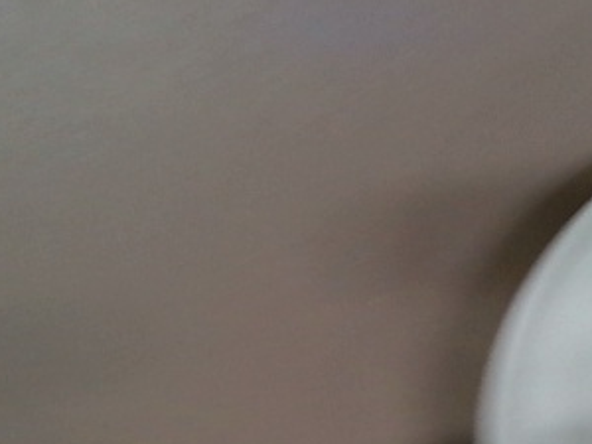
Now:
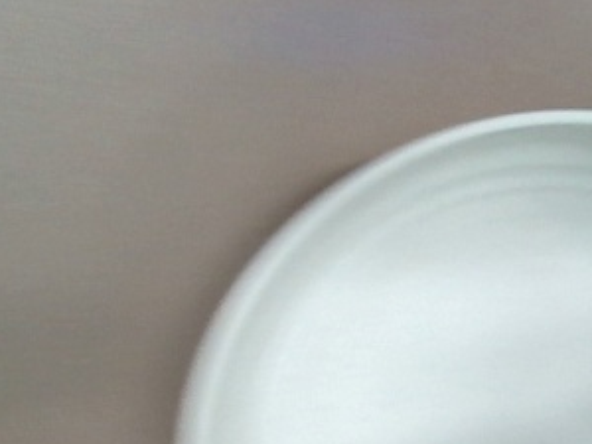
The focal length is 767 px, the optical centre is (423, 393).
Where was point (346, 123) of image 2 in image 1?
out of view
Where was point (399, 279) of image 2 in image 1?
out of view
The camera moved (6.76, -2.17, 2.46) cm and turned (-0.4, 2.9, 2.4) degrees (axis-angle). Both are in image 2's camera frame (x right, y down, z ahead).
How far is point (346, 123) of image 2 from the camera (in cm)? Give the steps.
In image 1: out of view, so can't triangulate
Estimated depth ≈ 19.9 cm
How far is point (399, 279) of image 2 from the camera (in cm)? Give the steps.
In image 1: out of view, so can't triangulate
Estimated depth ≈ 21.1 cm
